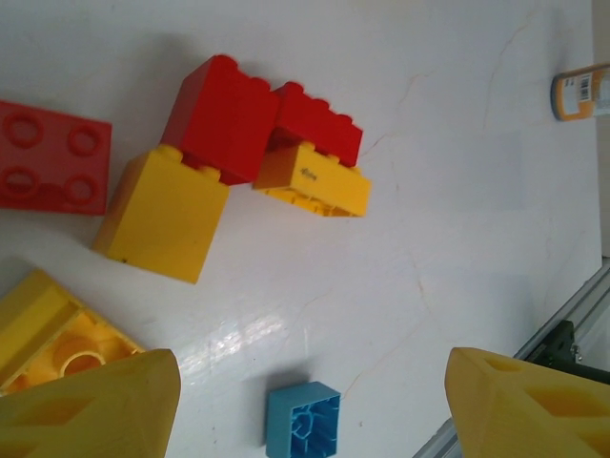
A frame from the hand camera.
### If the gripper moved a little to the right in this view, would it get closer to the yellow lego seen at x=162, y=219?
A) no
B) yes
A

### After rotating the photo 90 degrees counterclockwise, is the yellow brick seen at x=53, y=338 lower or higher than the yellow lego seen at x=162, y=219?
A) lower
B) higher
A

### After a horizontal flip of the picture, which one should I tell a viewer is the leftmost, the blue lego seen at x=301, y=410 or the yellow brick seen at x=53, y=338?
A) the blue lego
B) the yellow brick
A

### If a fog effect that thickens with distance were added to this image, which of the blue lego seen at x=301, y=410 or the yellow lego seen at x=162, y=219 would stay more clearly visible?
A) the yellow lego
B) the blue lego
A

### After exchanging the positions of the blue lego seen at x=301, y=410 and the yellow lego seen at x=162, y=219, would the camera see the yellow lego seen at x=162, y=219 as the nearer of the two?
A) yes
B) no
B

